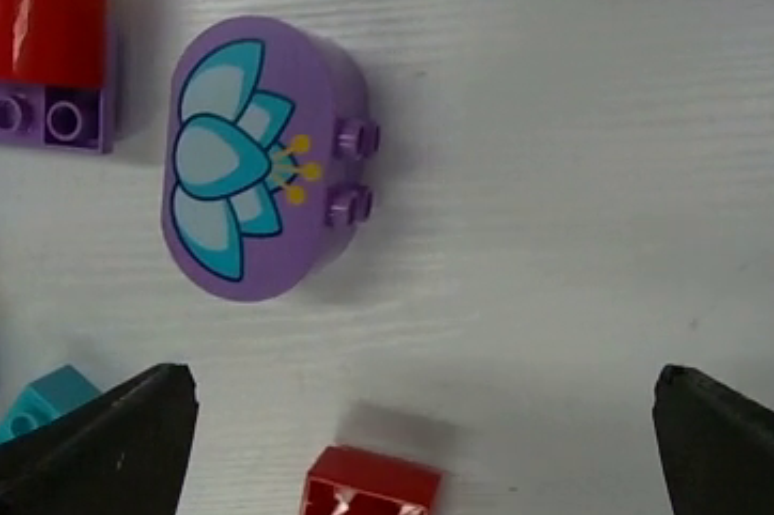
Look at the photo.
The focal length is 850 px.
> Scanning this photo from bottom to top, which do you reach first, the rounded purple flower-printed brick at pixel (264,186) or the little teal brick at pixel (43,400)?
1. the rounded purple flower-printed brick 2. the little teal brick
2. the little teal brick
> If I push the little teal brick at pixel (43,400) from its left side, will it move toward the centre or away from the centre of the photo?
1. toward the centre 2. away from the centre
1. toward the centre
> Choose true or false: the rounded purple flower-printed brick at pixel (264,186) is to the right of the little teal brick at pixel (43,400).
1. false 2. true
2. true
